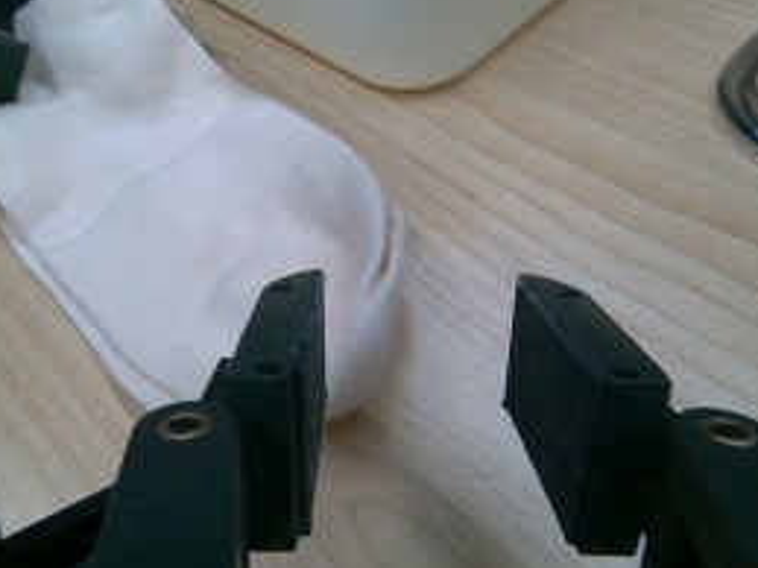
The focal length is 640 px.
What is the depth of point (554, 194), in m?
0.17
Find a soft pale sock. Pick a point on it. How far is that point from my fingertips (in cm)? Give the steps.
Where the fingertips would meet: pixel (418, 341), depth ≈ 11.2 cm
Soft pale sock: pixel (168, 191), depth ≈ 17.4 cm
Forward = object depth - fingertip depth = 17.4 - 11.2 = 6.2 cm
Right of the fingertips ≈ -6.3 cm
Down from the fingertips ≈ -3.7 cm
Total distance = sqrt(forward^2 + right^2 + down^2) = sqrt(6.2^2 + (-6.3)^2 + (-3.7)^2) = 9.6 cm
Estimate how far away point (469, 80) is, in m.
0.20
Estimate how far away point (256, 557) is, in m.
0.13
